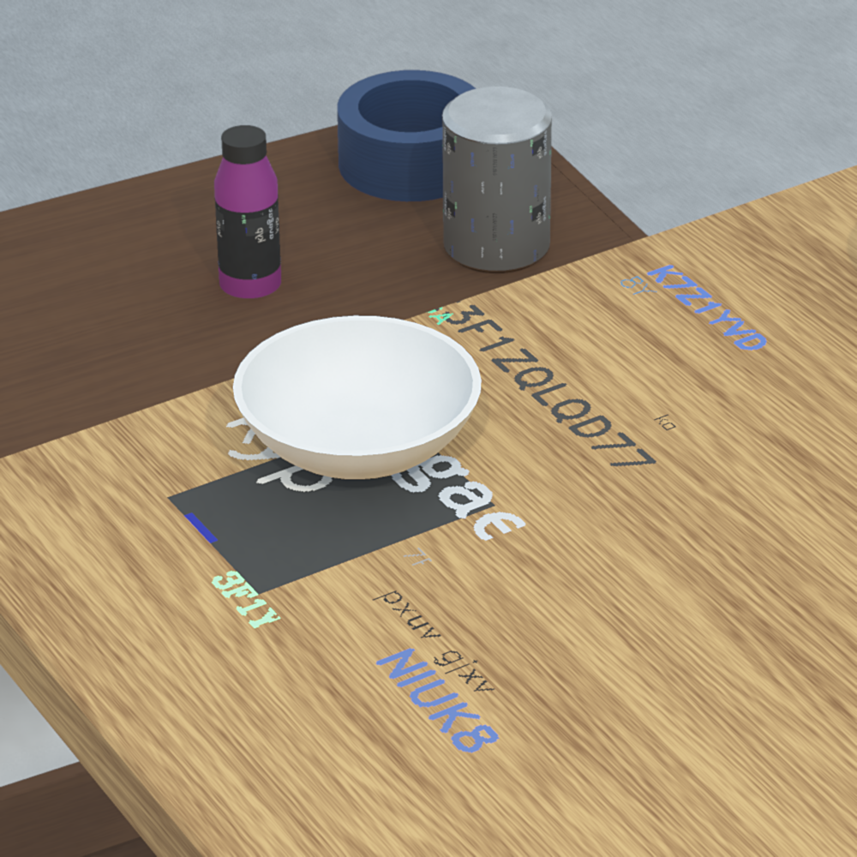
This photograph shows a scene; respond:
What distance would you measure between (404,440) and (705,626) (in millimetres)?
148

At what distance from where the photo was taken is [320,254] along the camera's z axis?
7.727ft

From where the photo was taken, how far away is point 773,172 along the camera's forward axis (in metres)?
3.259

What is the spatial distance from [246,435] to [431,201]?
3.846 ft

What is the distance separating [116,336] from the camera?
227.3cm

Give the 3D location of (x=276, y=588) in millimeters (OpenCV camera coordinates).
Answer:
(-53, 56, 1178)

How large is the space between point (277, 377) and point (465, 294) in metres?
1.061

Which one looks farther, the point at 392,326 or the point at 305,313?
the point at 305,313

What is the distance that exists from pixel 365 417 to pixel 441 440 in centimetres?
5.4

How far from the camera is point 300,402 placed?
1260mm

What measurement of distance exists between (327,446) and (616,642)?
15.0 cm

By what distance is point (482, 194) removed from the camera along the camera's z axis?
2294 mm

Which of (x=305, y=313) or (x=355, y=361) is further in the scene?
(x=305, y=313)

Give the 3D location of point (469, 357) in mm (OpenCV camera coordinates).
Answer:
(15, -26, 1247)

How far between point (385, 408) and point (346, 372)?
2.2 cm

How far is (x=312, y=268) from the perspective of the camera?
7.680ft

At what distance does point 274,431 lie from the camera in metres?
1.240

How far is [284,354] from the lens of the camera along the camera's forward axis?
126.1 cm

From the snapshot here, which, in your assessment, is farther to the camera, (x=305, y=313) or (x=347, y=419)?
(x=305, y=313)

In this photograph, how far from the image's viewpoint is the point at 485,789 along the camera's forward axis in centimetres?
109.0

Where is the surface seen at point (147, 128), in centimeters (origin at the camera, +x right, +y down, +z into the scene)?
(-27.7, -29.6, 334.0)
